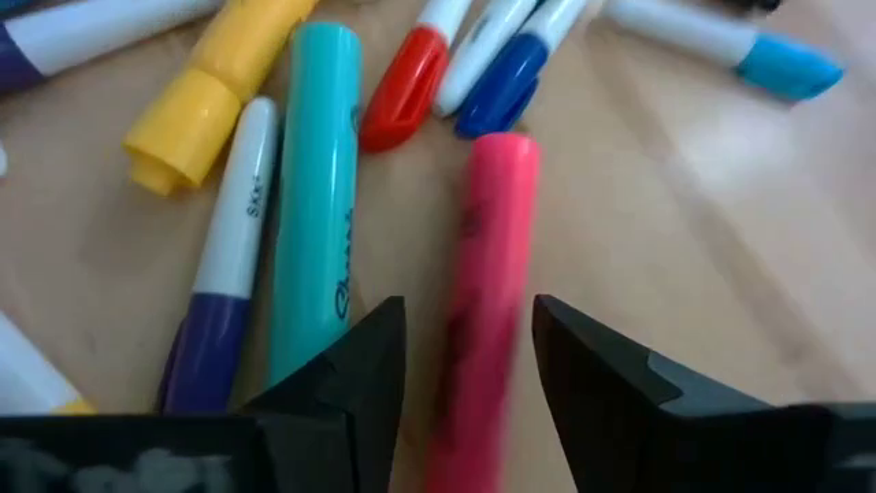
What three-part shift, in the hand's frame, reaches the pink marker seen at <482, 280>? 1 mm to the right, 12 mm up and 2 mm back
